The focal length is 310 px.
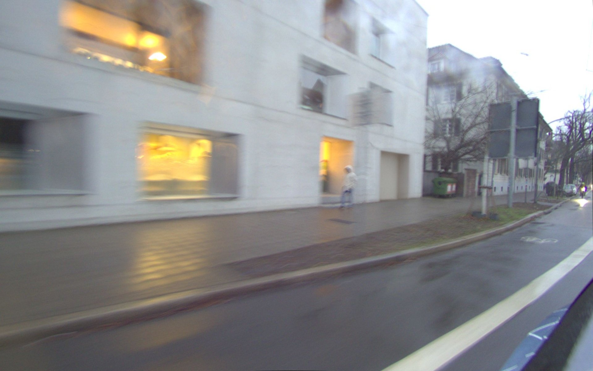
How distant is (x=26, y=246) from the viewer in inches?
263

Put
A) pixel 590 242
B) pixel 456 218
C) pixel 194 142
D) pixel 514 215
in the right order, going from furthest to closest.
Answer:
pixel 194 142, pixel 514 215, pixel 456 218, pixel 590 242

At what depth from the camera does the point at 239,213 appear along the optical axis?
34.8 ft

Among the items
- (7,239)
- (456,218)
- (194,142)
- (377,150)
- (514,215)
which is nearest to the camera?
(7,239)

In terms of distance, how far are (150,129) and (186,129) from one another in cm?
101

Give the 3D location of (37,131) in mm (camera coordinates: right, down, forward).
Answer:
(-6027, -1149, 7234)

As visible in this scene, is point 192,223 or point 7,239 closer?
point 7,239

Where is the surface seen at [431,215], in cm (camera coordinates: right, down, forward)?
(539, 126, 1186)

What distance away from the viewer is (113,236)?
657cm

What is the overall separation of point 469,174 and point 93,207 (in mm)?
24427

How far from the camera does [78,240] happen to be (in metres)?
7.29

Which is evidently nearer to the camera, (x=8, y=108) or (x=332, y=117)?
(x=8, y=108)

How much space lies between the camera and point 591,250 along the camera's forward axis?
700cm

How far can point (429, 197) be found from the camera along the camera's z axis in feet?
68.5

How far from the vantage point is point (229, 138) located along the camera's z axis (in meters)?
10.5

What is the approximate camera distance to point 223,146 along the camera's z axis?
10.5 metres

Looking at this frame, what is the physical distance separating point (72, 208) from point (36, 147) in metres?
1.58

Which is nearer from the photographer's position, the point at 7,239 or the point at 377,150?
the point at 7,239

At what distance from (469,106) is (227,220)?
27961 millimetres

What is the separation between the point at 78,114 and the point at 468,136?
24354mm

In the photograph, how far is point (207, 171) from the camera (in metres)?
10.3

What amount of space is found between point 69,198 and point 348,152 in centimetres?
1178

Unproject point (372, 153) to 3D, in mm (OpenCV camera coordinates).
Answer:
(4271, -1468, 16488)
